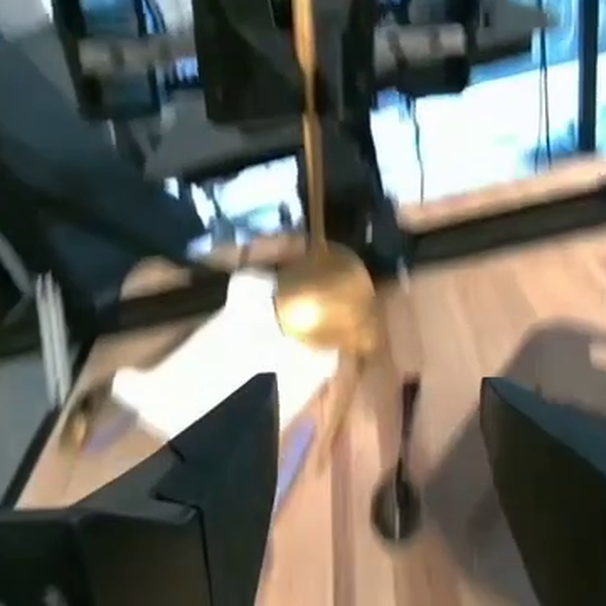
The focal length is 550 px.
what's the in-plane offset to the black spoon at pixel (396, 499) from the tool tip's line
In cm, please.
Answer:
right: 3.2 cm / down: 24.1 cm
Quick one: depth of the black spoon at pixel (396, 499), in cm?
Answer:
43.0 cm
